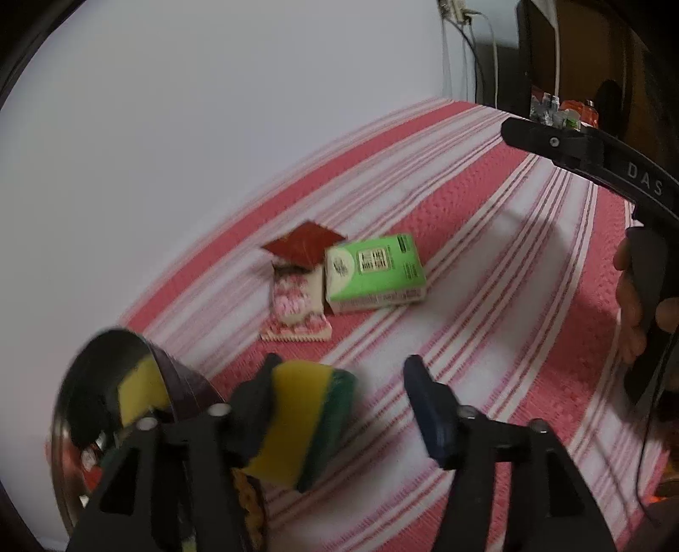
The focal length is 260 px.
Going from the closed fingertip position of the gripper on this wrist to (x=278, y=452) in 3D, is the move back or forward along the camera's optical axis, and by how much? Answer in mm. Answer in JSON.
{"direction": "back", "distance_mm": 34}

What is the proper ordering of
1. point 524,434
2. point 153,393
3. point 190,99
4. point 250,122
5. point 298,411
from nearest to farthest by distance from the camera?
point 524,434 → point 298,411 → point 153,393 → point 190,99 → point 250,122

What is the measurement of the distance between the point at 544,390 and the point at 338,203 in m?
0.248

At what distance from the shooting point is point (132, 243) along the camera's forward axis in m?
0.271

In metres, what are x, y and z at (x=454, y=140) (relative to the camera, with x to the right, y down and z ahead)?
(0.163, -0.213, 0.306)

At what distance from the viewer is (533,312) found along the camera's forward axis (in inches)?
5.88

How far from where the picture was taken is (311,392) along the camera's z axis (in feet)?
0.357

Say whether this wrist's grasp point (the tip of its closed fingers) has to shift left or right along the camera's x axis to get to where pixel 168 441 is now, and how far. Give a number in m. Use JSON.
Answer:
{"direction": "left", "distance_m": 0.052}

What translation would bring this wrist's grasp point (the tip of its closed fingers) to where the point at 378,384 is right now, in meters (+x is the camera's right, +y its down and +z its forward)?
(0.023, 0.022, 0.020)

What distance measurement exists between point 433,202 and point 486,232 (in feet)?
0.204

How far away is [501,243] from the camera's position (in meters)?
0.189

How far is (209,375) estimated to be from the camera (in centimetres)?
18.0

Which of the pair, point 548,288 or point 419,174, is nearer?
point 548,288

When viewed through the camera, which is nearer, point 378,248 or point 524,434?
point 524,434

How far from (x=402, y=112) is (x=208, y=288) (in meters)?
0.455

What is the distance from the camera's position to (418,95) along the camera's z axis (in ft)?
1.547

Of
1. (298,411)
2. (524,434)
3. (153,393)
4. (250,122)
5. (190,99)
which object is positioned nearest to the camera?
(524,434)

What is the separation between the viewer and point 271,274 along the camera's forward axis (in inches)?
8.83

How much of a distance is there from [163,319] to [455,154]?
39.6cm

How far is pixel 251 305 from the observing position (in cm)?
21.1

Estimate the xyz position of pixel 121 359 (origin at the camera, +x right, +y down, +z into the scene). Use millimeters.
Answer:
(-191, 61, 163)

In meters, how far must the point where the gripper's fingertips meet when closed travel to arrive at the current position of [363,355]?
0.037

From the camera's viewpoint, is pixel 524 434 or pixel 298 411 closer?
pixel 524 434

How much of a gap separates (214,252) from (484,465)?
0.971 feet

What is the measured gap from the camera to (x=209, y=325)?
0.208 m

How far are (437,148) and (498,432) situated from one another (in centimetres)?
34.2

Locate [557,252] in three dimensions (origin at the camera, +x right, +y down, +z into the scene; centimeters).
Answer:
(19.2, -3.3, 17.0)
